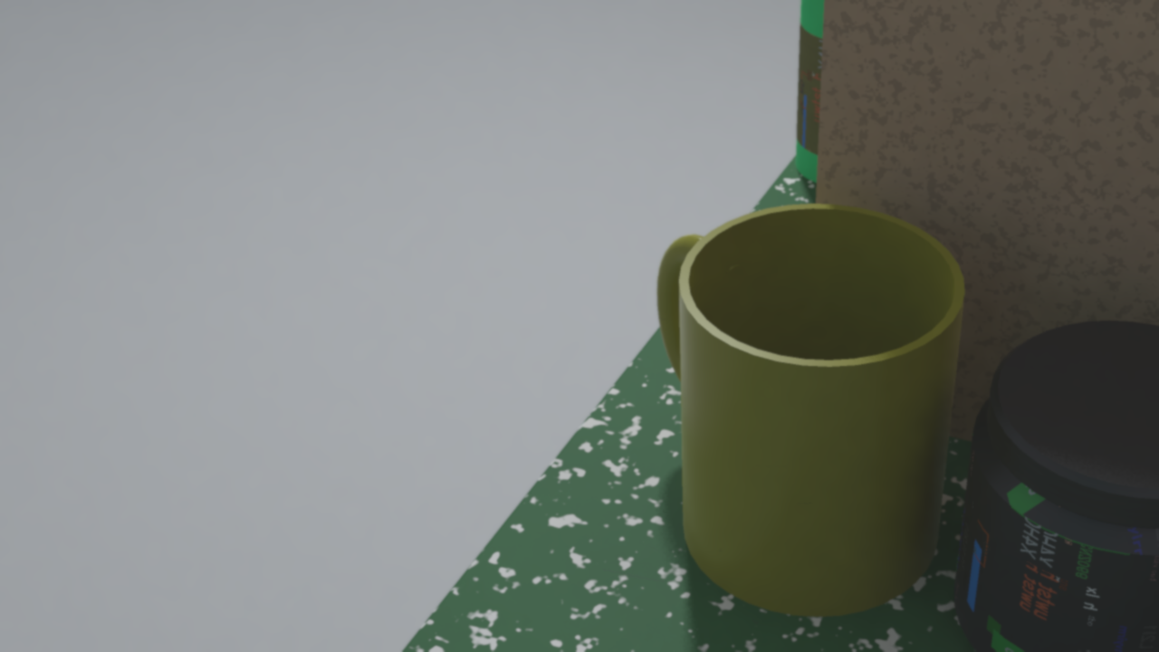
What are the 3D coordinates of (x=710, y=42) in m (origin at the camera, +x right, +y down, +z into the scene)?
(0.195, -0.424, 2.467)

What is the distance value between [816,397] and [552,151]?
1.758m

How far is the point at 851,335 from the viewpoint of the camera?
0.585 meters

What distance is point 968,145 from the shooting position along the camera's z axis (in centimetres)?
54.9

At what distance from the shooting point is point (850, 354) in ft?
1.937

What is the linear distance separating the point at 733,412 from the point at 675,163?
1.697 m

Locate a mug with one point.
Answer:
(812, 437)

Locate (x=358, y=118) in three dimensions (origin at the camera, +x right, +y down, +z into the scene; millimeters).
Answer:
(-313, -294, 2333)

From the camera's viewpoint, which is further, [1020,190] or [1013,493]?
[1020,190]

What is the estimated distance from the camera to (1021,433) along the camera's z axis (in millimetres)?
479

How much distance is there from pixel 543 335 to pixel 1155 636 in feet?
4.703

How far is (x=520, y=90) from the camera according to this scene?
93.54 inches

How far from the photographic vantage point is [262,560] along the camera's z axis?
64.01 inches

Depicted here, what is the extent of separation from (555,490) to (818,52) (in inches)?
9.75

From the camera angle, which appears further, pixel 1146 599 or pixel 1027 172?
pixel 1027 172

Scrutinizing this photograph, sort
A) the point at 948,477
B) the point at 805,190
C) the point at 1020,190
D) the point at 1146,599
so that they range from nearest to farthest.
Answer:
the point at 1146,599 < the point at 1020,190 < the point at 948,477 < the point at 805,190

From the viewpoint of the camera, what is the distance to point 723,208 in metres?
2.096

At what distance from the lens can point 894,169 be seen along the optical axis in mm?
566
